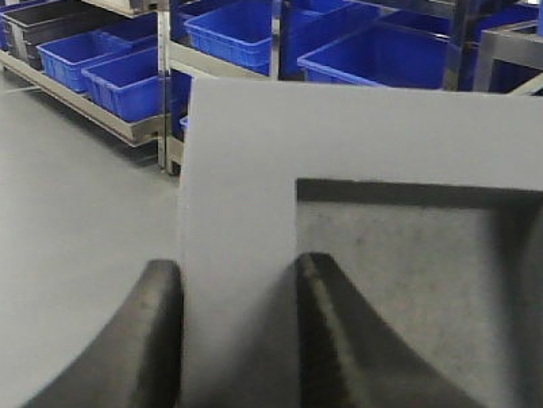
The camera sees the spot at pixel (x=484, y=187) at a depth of 15 cm.
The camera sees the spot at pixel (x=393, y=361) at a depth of 9 cm.
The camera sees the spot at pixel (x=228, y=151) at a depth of 13 cm.
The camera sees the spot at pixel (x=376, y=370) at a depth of 8 cm.
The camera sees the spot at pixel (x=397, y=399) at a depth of 8 cm.
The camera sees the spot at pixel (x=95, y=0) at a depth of 264 cm.
